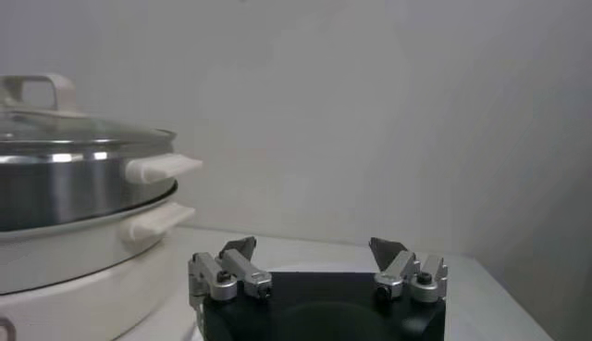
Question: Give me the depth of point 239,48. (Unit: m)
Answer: 0.586 meters, roughly.

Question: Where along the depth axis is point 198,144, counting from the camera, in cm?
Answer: Point 198,144 sits about 63.3 centimeters away.

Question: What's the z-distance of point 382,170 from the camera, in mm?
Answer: Depth: 592 millimeters.

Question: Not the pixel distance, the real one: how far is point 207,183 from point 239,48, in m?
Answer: Estimated: 0.282 meters.

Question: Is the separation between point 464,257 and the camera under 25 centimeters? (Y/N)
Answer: N

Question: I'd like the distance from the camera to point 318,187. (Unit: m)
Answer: About 0.615 meters.

